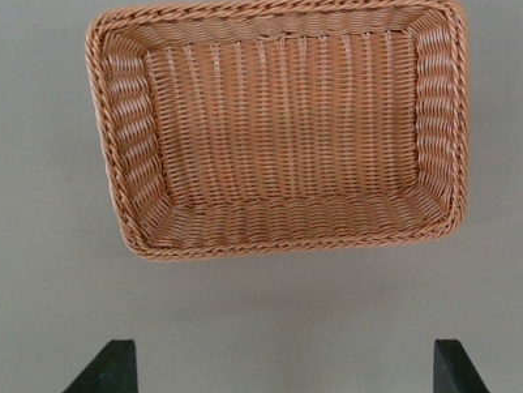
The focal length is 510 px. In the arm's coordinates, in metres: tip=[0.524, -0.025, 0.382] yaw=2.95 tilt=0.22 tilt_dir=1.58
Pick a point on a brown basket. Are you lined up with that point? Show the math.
Brown basket: at (271, 124)
Where the gripper would land: (291, 111)
Error right in the image ≈ -0.021 m
Error up in the image ≈ -0.013 m
Image right, in the arm's axes = (cos(yaw), sin(yaw)) = (cos(2.95), sin(2.95)) = (-0.982, 0.190)
Image up, in the arm's axes = (-sin(yaw), cos(yaw)) = (-0.190, -0.982)
Move = error right · image right + error up · image up = -0.021 · (-0.982, 0.190) + (-0.013) · (-0.190, -0.982) = (0.023, 0.009) m
Target = tip + move = (0.524, -0.025) + (0.023, 0.009) = (0.547, -0.016) m
Length of the move = √(0.023² + 0.009²) = 0.025 m
Lined up (within 0.02 m)? 0.025 ≥ 0.02, so no
